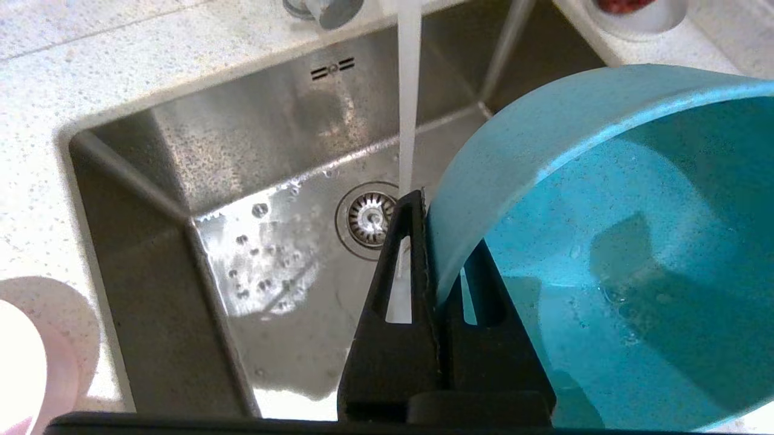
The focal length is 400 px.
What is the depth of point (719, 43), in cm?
39.5
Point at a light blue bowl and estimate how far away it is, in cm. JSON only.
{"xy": [608, 182], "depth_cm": 14.1}
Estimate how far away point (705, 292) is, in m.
0.136
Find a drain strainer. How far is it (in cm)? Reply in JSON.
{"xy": [366, 206], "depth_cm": 56.5}
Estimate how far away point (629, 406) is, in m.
0.134
